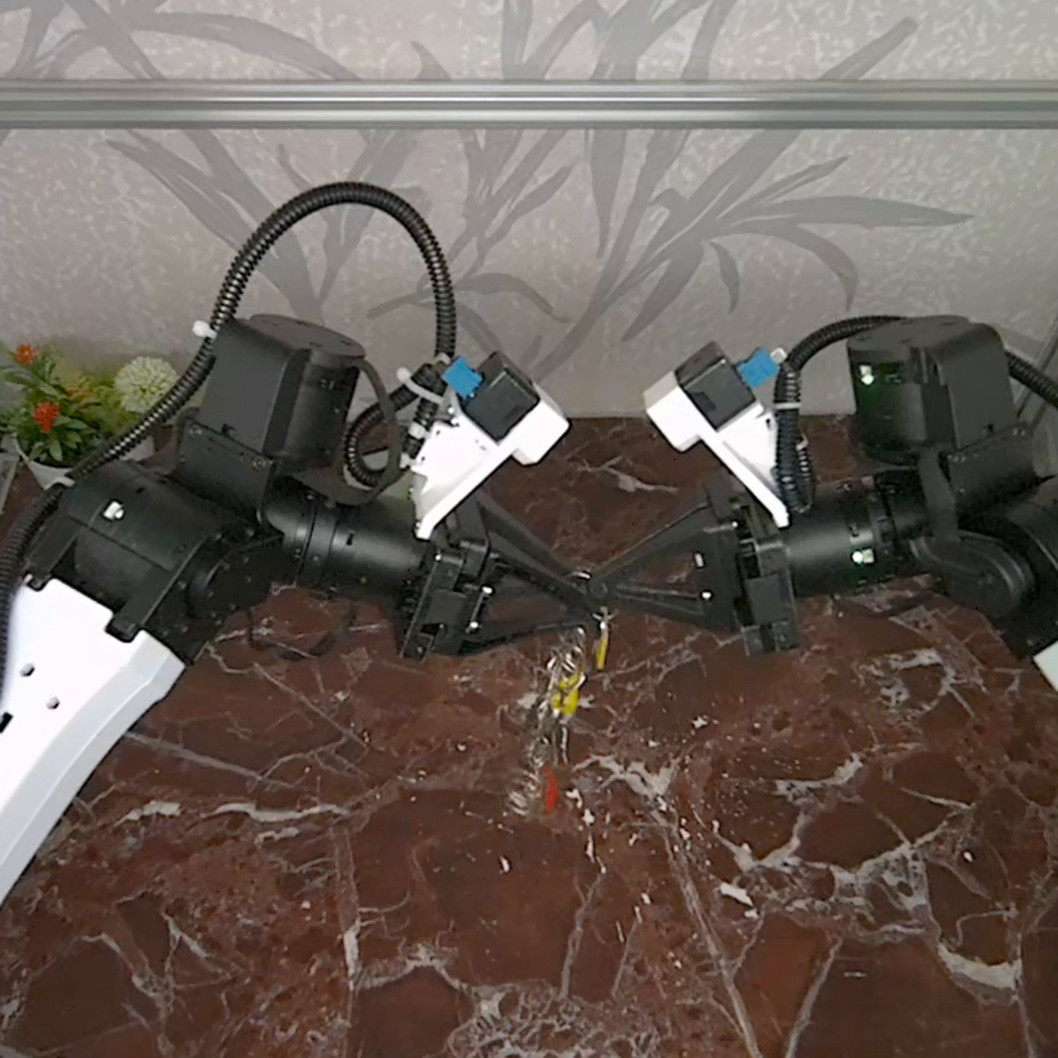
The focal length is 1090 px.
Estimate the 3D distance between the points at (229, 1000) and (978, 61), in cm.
100.2
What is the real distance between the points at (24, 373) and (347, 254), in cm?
33.2
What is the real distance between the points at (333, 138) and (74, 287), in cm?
32.4
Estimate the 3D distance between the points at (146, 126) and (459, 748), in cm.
63.4
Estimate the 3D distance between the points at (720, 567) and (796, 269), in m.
0.664
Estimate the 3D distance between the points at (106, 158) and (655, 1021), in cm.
88.5
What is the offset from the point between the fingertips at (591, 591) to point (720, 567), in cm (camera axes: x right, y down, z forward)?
6.4, -1.4, -2.6
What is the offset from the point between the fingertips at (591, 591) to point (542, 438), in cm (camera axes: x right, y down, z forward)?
-3.1, -7.8, -6.1
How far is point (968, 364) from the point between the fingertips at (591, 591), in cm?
21.5
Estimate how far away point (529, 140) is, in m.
1.014
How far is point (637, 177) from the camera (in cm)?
104.5
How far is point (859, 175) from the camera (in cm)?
104.5
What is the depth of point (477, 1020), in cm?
83.0
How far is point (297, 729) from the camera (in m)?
0.991
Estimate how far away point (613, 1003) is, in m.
0.840
